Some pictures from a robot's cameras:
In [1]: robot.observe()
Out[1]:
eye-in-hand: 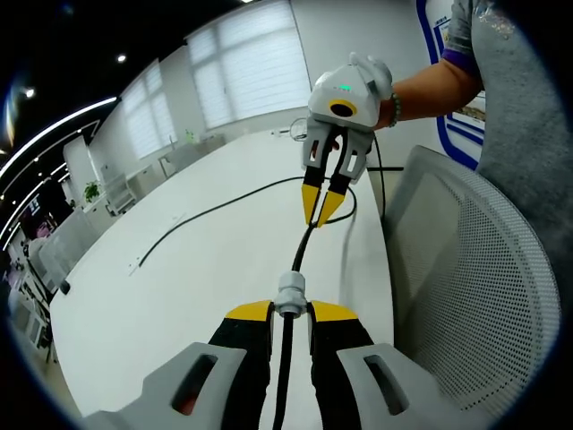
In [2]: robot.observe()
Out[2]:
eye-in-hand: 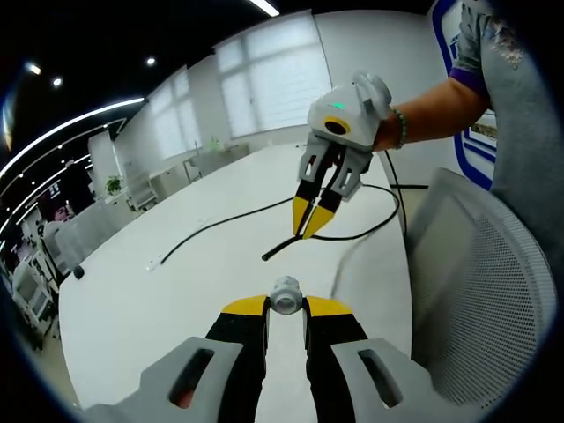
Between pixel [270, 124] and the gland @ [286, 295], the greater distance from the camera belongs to pixel [270, 124].
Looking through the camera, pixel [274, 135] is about 2.61 meters away.
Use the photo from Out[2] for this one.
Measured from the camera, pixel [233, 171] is 1.25 meters away.
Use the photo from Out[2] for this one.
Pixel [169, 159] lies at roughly 3.78 meters from the camera.
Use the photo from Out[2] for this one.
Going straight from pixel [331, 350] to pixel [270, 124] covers 2.86 meters.
